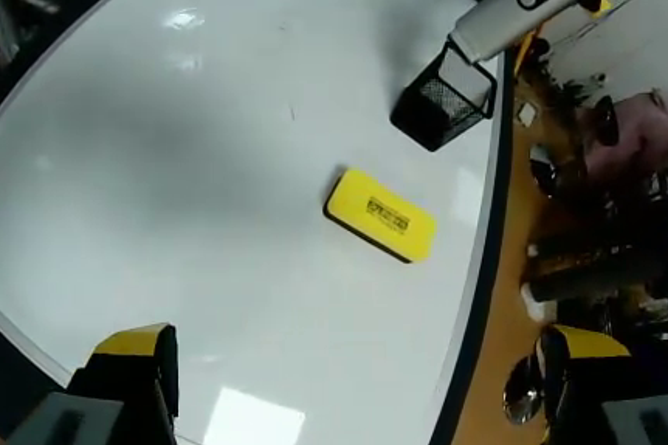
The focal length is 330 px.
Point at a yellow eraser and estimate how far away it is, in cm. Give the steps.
Location: (361, 205)
Edge pixels: (335, 189), (430, 244)
Size in the image = sqrt((430 - 335)^2 + (244 - 189)^2) = 110 px
Real size ≈ 10.9 cm
Depth = focal length * real size / size in the image = 330 * 10.9 / 110 = 32.7 cm
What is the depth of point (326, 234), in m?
0.304
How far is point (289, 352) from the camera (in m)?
0.252
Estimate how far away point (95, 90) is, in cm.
24.1
